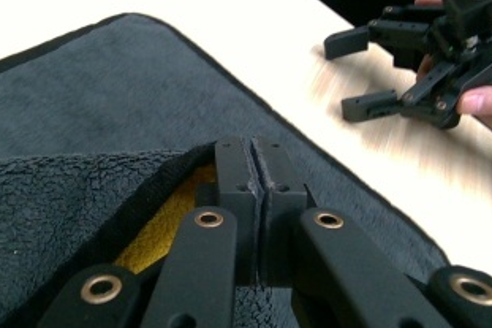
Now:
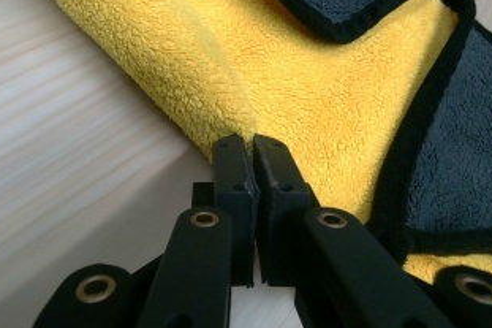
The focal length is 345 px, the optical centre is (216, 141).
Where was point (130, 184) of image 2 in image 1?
out of view
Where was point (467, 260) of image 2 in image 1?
out of view
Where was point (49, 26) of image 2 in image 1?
out of view
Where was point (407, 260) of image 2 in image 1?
out of view
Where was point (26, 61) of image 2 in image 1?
out of view
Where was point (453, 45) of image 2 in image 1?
hidden
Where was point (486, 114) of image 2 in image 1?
hidden
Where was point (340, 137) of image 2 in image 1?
out of view
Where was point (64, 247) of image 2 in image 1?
out of view
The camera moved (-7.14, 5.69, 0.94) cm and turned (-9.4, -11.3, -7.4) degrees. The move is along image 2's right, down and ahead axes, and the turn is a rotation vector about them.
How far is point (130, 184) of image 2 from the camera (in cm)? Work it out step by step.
Same point in image 1: out of view, so can't triangulate
Depth by eye: about 11.0 cm
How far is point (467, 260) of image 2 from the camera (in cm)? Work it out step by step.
Same point in image 1: out of view, so can't triangulate
Depth by eye: about 12.3 cm
